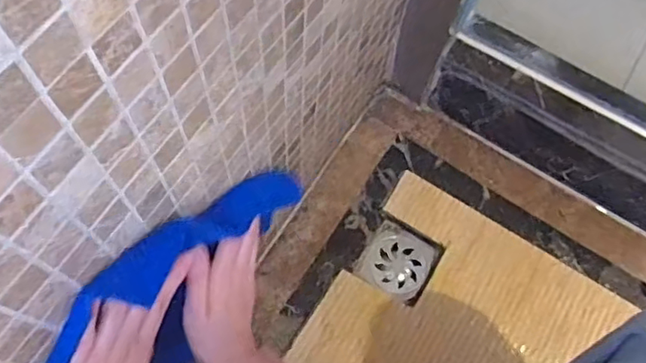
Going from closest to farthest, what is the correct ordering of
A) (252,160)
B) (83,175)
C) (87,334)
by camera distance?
(83,175) < (87,334) < (252,160)

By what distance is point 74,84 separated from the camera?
25.3 cm

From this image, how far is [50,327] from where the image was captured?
353 mm

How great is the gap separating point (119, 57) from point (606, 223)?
0.725 m

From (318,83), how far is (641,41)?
61.0 cm

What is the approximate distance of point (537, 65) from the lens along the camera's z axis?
75.1 cm

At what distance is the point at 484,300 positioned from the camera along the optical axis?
74.0cm

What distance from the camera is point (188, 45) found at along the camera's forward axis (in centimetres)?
31.9

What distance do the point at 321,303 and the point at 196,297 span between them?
26.4 cm

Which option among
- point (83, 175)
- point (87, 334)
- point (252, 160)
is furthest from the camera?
point (252, 160)

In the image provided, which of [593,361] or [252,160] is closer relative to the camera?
[593,361]

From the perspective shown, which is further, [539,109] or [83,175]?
[539,109]

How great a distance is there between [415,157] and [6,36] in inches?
26.43

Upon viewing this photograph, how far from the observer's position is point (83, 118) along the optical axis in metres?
0.274

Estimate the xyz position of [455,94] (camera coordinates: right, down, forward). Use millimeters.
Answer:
(187, -123, 817)

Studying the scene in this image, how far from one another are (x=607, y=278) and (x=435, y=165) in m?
0.276

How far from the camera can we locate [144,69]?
29.7 cm

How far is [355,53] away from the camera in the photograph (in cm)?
63.3

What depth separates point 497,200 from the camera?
81.8cm

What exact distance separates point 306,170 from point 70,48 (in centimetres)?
47.4

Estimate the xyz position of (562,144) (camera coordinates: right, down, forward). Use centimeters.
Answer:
(31.4, -4.9, 75.8)

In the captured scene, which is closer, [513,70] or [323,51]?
[323,51]

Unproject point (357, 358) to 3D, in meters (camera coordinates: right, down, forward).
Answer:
(0.042, 0.216, 0.703)
